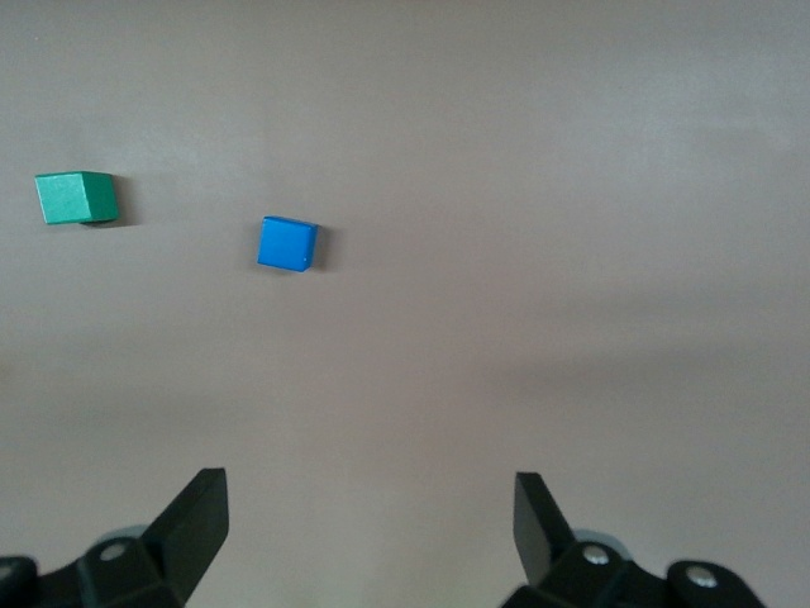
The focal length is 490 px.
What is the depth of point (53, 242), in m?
0.544
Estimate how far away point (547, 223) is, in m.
0.546
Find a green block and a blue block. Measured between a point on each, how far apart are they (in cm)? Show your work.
Green block: at (77, 195), depth ≈ 48.8 cm
Blue block: at (287, 240), depth ≈ 50.2 cm
Gap in the image plane ≈ 21.4 cm
Depth gap = 50.2 - 48.8 = 1.4 cm
Straight-line distance = sqrt(gap in the image plane^2 + depth gap^2) = sqrt(21.4^2 + 1.4^2) = 21.4 cm
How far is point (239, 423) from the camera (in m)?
0.590
